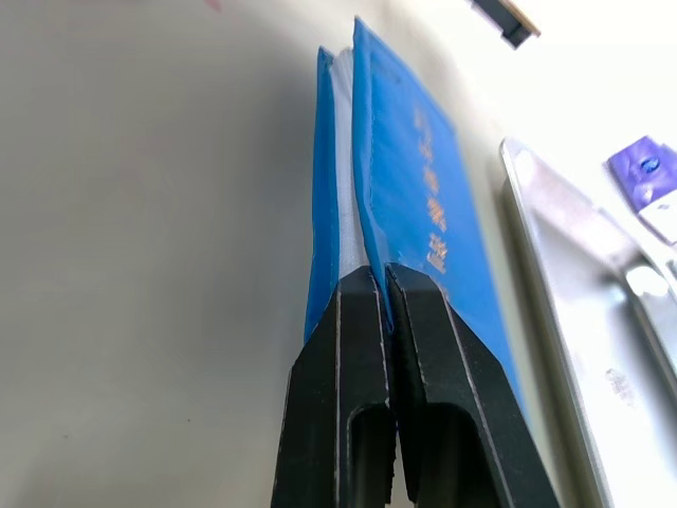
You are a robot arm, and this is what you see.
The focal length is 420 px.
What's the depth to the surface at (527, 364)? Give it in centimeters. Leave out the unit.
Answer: 18.6
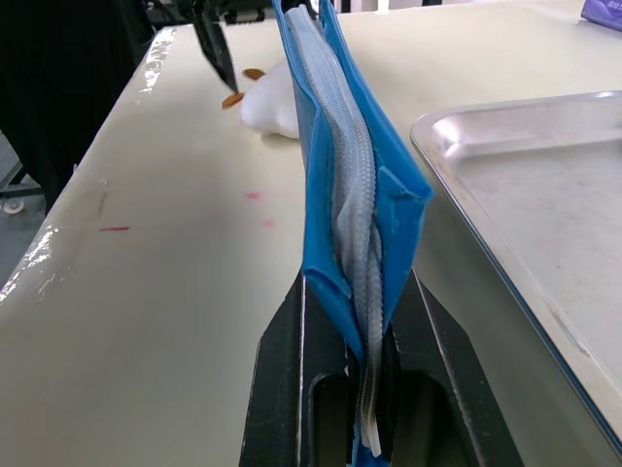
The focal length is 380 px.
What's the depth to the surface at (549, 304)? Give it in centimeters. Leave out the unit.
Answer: 13.3
